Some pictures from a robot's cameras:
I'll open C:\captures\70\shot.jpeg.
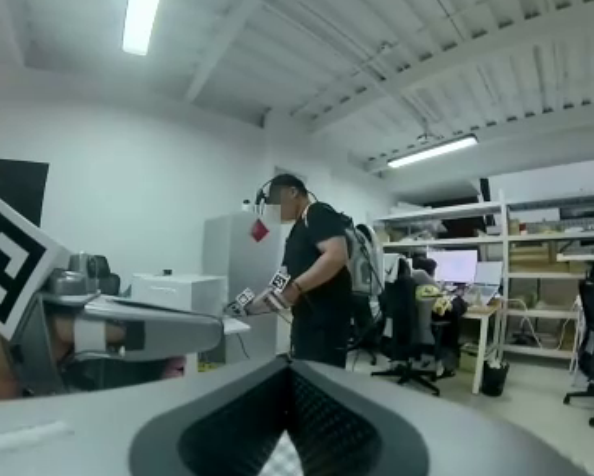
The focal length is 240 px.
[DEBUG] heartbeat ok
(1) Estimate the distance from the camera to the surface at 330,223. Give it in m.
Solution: Around 1.17 m.
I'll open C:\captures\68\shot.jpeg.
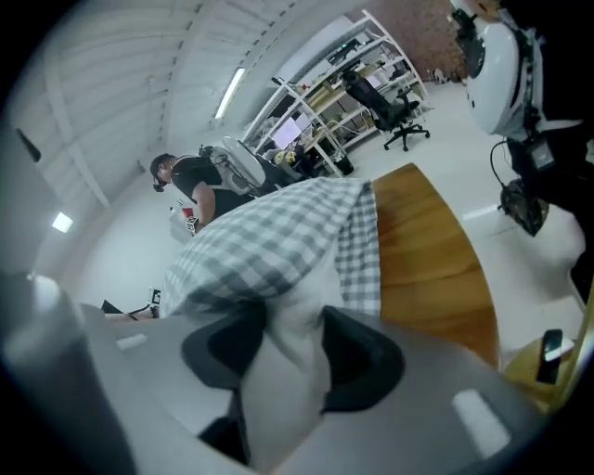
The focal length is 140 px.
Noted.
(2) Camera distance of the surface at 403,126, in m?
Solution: Around 1.14 m.
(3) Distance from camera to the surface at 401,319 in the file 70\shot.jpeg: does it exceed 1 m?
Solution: Yes.
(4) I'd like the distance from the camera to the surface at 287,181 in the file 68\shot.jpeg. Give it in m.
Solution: Around 1.69 m.
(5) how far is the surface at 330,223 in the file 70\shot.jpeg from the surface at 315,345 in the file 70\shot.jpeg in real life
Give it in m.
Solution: Around 0.58 m.
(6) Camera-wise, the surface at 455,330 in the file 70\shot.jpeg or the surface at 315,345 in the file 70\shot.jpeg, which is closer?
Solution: The surface at 315,345 in the file 70\shot.jpeg.
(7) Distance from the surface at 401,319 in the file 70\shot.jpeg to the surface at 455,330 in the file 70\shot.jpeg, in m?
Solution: Around 0.54 m.
